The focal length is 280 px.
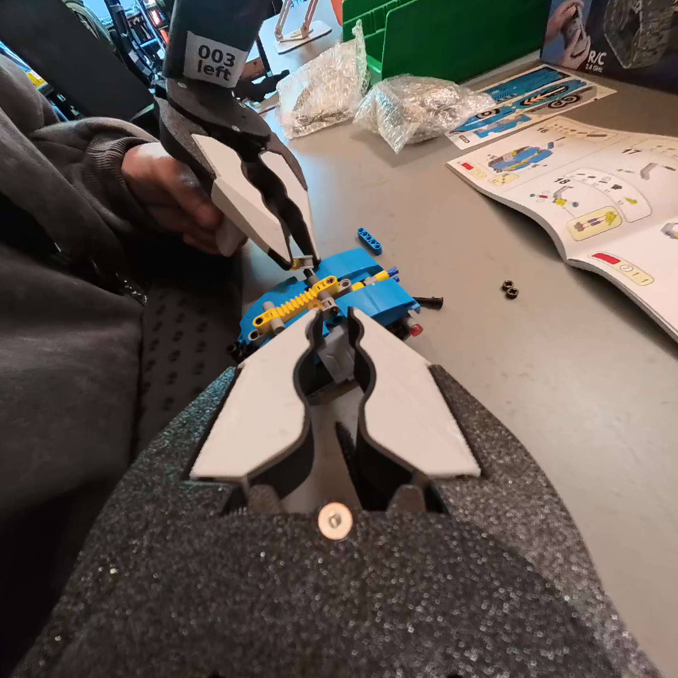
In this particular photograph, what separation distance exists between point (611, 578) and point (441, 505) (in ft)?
0.429

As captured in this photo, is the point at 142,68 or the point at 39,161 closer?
the point at 39,161

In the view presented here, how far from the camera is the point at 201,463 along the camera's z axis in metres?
0.065

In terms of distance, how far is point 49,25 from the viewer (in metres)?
0.854

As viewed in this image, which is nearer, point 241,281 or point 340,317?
point 340,317

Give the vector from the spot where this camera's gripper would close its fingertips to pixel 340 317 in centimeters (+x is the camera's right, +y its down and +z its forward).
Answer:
(0.2, 0.3, 1.3)

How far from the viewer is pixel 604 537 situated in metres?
0.127

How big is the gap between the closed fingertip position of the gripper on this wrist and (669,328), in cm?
18.6

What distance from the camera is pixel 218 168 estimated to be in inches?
6.76

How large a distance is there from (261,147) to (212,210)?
6.7 centimetres

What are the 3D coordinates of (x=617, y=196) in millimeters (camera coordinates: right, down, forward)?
(204, -104, 208)

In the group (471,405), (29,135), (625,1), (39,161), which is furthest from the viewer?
(625,1)

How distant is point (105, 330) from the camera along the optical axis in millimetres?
224

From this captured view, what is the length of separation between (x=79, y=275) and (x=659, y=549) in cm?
38.7

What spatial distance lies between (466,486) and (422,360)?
0.144 ft

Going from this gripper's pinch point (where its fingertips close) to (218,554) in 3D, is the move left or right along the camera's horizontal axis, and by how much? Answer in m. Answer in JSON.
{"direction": "left", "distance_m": 0.019}

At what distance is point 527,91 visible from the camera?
35.6 cm

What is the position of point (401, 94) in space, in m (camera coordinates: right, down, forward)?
(0.074, -0.289, 0.336)

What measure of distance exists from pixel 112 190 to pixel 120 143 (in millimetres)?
38

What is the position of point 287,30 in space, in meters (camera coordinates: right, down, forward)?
(-0.173, -1.037, 0.956)

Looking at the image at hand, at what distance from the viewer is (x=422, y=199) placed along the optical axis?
0.295 meters

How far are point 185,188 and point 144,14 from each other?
229.77 inches

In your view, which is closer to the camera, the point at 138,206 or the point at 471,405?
the point at 471,405

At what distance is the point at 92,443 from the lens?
17.5 cm

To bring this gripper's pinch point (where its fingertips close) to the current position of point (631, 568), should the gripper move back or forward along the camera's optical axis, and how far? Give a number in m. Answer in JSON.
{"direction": "back", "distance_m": 0.032}

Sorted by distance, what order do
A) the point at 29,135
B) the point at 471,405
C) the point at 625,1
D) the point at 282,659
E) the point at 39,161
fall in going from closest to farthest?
the point at 282,659 < the point at 471,405 < the point at 39,161 < the point at 29,135 < the point at 625,1

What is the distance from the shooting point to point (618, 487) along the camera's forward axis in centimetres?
13.5
